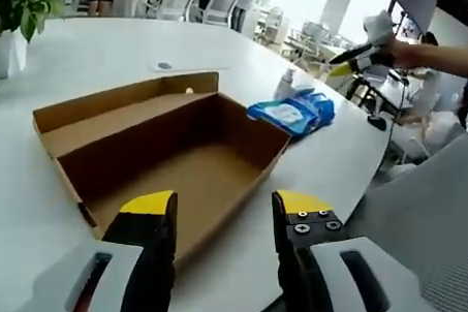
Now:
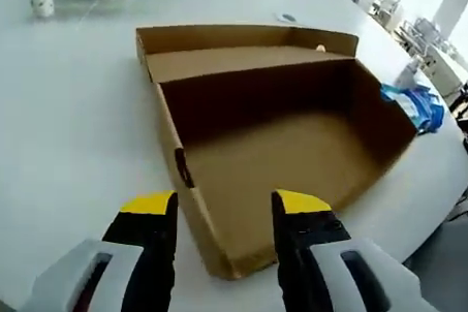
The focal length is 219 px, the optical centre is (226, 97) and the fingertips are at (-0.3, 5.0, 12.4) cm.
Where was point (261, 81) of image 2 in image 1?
[142, 133]
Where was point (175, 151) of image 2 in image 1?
[78, 204]
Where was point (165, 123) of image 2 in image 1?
[68, 189]
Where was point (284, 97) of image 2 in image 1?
[163, 142]
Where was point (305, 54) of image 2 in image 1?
[176, 100]
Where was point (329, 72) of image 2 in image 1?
[198, 110]
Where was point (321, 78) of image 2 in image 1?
[193, 116]
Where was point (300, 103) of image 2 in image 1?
[180, 142]
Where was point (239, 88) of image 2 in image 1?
[121, 145]
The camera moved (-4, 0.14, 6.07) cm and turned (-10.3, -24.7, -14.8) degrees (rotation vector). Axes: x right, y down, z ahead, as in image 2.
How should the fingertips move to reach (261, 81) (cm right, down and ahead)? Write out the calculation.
Match in image 1: (142, 133)
Lens distortion: too large to triangulate
Depth by eye: about 24.1 cm
Right of the camera = (x - centre x) * depth / focal length = (261 - 226) * 24.1 / 219 = 3.9 cm
Down from the camera = (y - centre y) * depth / focal length = (81 - 97) * 24.1 / 219 = -1.8 cm
From the fingertips = (right, down, depth) - fingertips = (3.9, -1.8, 24.1) - (-0.3, 5.0, 12.4) = (4.2, -6.8, 11.7) cm
Would closing now pinch that exact spot? no
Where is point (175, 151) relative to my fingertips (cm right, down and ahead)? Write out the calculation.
Match in image 1: (78, 204)
Lens distortion: too large to triangulate
Depth by eye: about 13.7 cm
Right of the camera: about -3.4 cm
Down from the camera: about 3.6 cm
From the fingertips = (right, down, depth) - fingertips = (-3.4, 3.6, 13.7) - (-0.3, 5.0, 12.4) = (-3.1, -1.4, 1.3) cm
Would closing now pinch that exact spot? maybe
